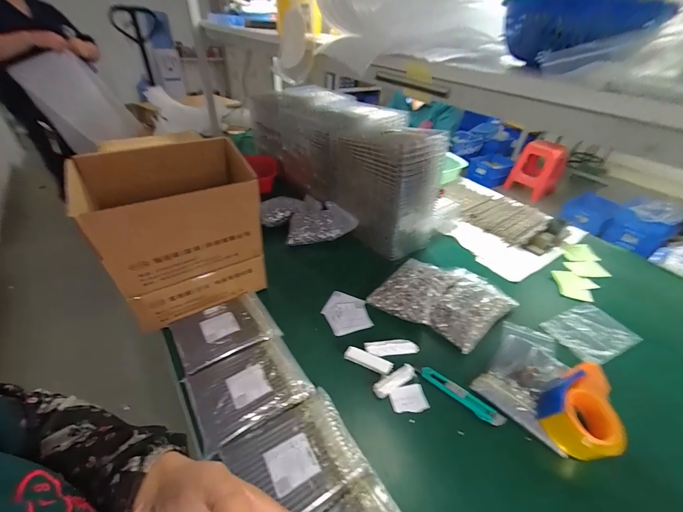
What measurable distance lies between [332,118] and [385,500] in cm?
92.1

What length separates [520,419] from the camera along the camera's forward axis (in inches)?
20.17

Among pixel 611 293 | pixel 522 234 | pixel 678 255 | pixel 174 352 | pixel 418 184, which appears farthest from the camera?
pixel 678 255

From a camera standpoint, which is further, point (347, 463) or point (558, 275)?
point (558, 275)

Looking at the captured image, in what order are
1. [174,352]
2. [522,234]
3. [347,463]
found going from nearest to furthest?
[347,463]
[174,352]
[522,234]

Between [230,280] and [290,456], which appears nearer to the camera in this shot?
[290,456]

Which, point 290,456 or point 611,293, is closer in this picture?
point 290,456

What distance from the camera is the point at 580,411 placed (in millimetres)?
490

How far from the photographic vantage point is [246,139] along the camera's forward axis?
5.356 feet

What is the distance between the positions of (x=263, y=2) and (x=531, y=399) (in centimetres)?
171.1

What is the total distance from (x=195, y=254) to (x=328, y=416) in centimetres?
37.4

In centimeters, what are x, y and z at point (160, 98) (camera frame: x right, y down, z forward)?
(-90.0, -78.5, 150.2)

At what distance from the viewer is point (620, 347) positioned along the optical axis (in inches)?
25.91

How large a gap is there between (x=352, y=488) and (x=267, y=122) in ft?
3.810

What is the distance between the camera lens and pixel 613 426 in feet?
1.514

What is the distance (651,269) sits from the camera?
955mm

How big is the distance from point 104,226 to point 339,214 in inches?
23.60

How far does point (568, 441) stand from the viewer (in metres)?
0.476

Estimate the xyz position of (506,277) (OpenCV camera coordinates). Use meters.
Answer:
(0.467, 0.062, 0.860)

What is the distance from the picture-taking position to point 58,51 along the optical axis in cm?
136.5

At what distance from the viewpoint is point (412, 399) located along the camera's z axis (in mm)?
546

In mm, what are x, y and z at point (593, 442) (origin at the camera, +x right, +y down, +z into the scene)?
(384, 284, 462)

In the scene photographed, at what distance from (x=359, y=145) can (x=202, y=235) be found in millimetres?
444
